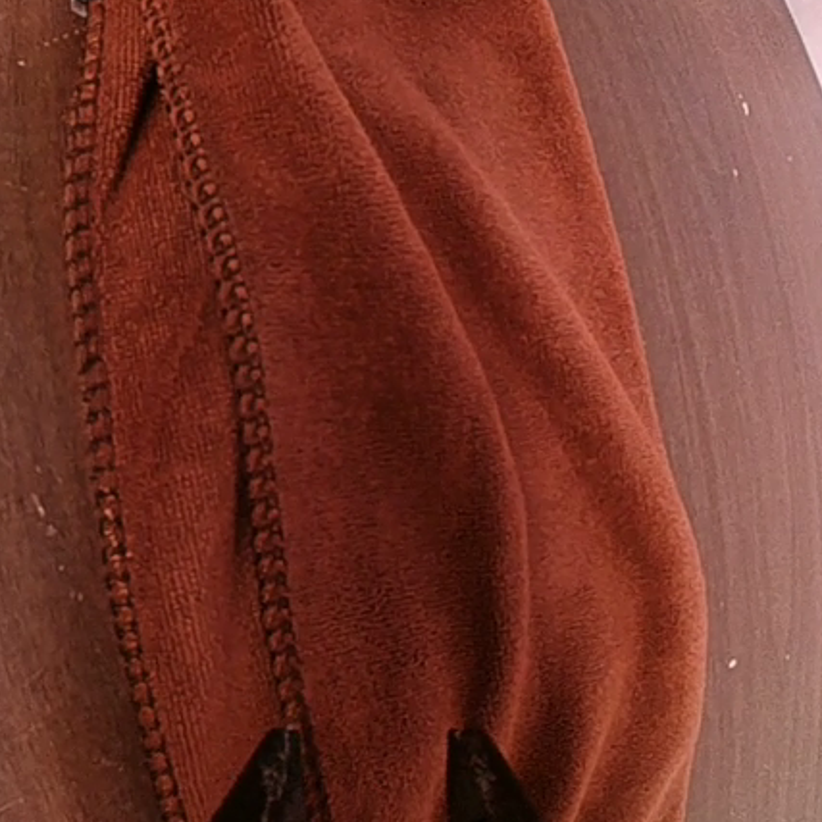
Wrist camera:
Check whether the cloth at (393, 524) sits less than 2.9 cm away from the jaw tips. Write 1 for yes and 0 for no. 0
